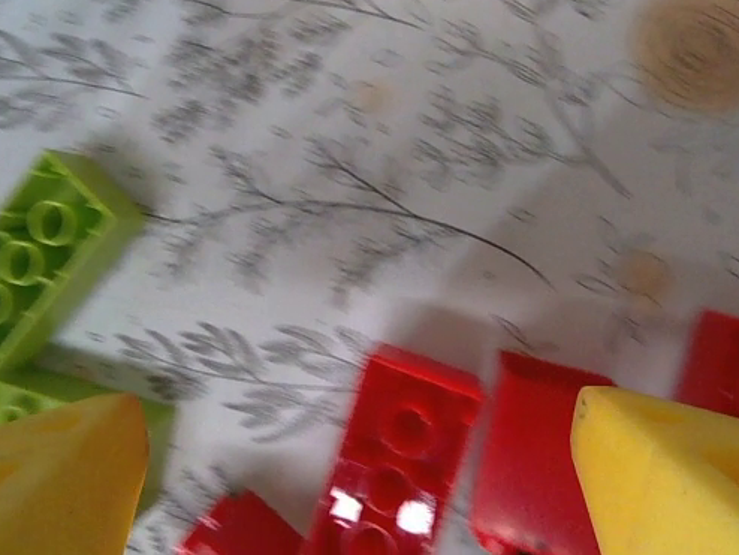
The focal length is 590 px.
Prompt: gripper pushed 8 inches where it points... still short of the lime-green brick located at column 68, row 225? True or false?
Response: False

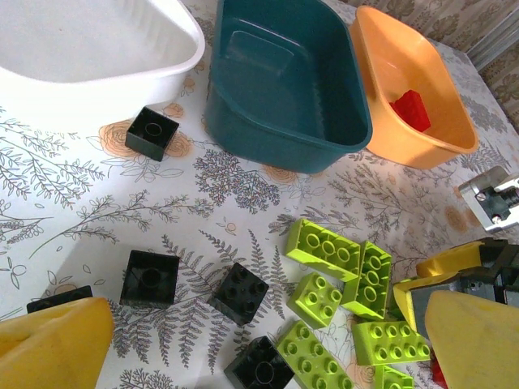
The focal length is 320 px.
Prompt: gripper pushed 5.9 inches where it points... still short of the white tray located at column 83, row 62? True or false?
Response: True

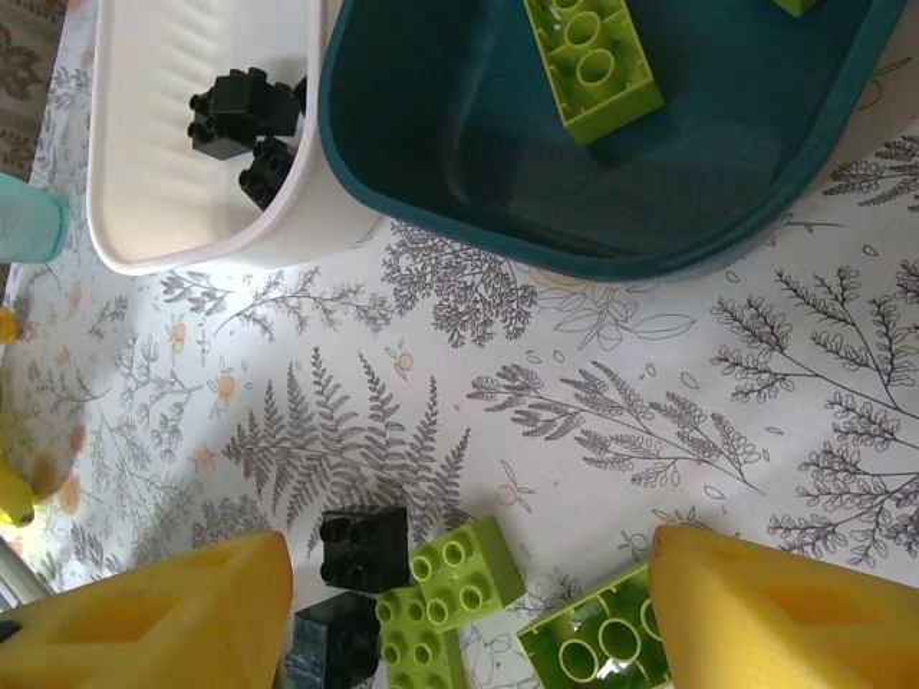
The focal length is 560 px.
Prompt: gripper pushed 15 inches where it points... still short of the dark teal tray located at column 445, row 137? True or false?
Response: False

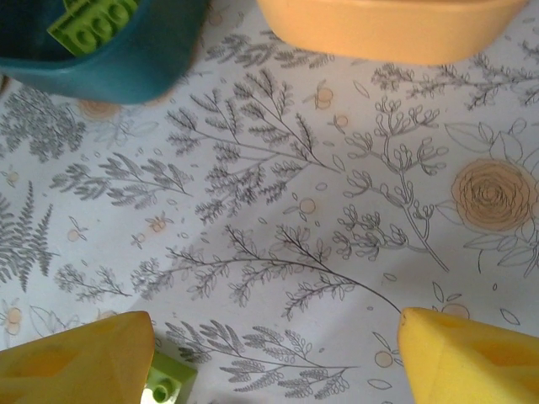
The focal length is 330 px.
Prompt: gripper pushed 15 inches where it points... still short of the lime-green studded brick located at column 90, row 23? True or false?
Response: False

